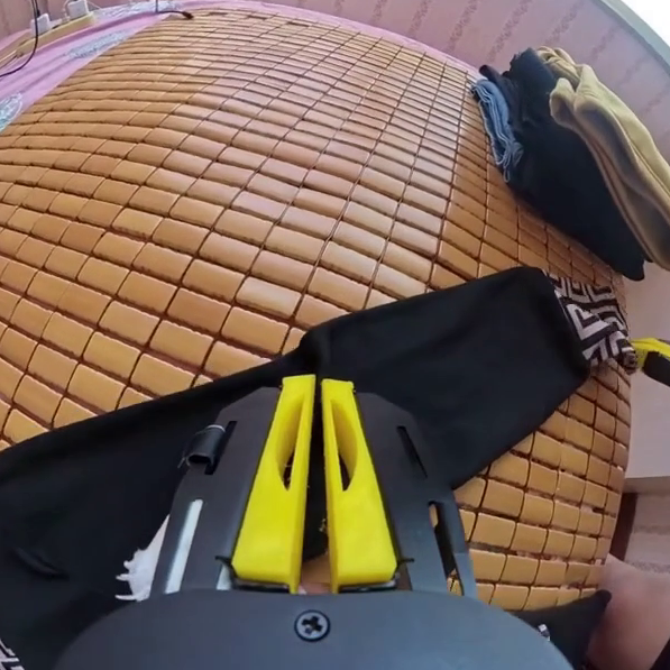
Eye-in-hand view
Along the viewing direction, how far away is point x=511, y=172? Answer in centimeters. 28.1
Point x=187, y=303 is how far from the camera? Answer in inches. 7.1
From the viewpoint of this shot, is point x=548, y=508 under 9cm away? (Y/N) N.
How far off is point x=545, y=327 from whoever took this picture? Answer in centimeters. 22.9
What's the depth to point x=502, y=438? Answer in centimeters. 18.5
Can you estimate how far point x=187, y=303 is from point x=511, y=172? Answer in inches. 12.9
